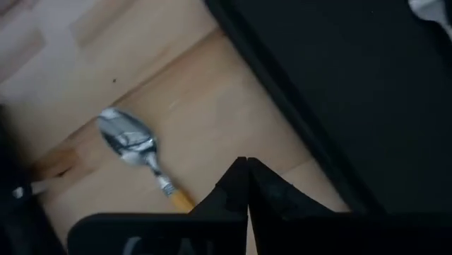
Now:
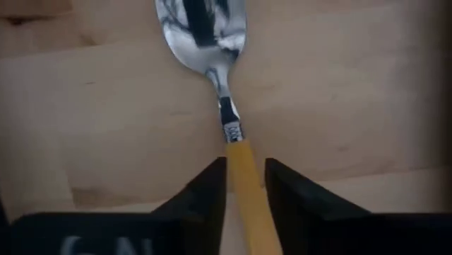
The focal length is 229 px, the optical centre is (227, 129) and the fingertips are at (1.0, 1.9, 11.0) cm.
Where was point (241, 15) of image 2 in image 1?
[141, 131]
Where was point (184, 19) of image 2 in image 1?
[124, 143]
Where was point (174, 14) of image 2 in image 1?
[118, 143]
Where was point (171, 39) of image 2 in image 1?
[124, 155]
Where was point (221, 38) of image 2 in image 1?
[136, 146]
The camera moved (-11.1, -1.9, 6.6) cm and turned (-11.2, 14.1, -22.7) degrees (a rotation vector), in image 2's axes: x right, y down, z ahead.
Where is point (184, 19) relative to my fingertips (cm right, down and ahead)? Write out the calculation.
Match in image 1: (124, 143)
Lens distortion: small
Corrected for the turn = (124, 143) rotated by (11.2, -14.1, 22.7) degrees = (56, 36)
Shift in x = 56 − 184 = -128 px
Pixels from centre = 56 − 227 = -171 px
Depth = (focal length × move right − pixels from centre × move ahead) ÷ shift = (229 × (-11.1) − (-171) × 6.6) ÷ (-128) = (-2541.9 − (-1128.6)) ÷ (-128) = -1413.3 ÷ (-128) = 11.0 cm
Right of the camera = (x − centre x) × depth ÷ focal length = (184 − 227) × 11.0 ÷ 229 = -2.1 cm
Down from the camera = (y − centre y) × depth ÷ focal length = (19 − 129) × 11.0 ÷ 229 = -5.3 cm
Offset = (right, down, depth) − fingertips = (-2.1, -5.3, 11.0) − (1.0, 1.9, 11.0) = (-3.1, -7.2, 0.0) cm
Between the fingers? no
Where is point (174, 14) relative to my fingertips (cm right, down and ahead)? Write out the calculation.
Match in image 1: (118, 143)
Lens distortion: small
Corrected for the turn = (118, 143) rotated by (11.2, -14.1, 22.7) degrees = (48, 33)
Shift in x = 48 − 174 = -126 px
Pixels from centre = 48 − 227 = -179 px
Depth = (focal length × move right − pixels from centre × move ahead) ÷ shift = (229 × (-11.1) − (-179) × 6.6) ÷ (-126) = (-2541.9 − (-1181.4)) ÷ (-126) = -1360.5 ÷ (-126) = 10.8 cm
Right of the camera = (x − centre x) × depth ÷ focal length = (174 − 227) × 10.8 ÷ 229 = -2.5 cm
Down from the camera = (y − centre y) × depth ÷ focal length = (14 − 129) × 10.8 ÷ 229 = -5.4 cm
Offset = (right, down, depth) − fingertips = (-2.5, -5.4, 10.8) − (1.0, 1.9, 11.0) = (-3.5, -7.3, -0.2) cm
Between the fingers? no
